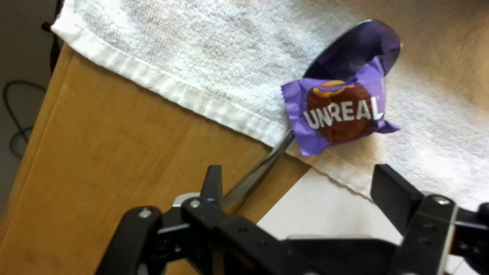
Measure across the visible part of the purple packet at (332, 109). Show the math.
Actual span ≈ 5.2 cm
Edges: (290, 122), (385, 94)
Span in the image = √((385 − 290)² + (122 − 94)²) = 99 px
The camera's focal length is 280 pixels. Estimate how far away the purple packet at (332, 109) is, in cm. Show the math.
Distance from the camera = focal length × actual span ÷ span in the image = 280 × 5.2 ÷ 99 = 14.7 cm
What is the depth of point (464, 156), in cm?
18.9
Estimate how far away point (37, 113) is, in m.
1.010
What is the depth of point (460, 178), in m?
0.193
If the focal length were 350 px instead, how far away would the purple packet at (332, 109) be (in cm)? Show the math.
Distance from the camera = focal length × actual span ÷ span in the image = 350 × 5.2 ÷ 99 = 18.4 cm
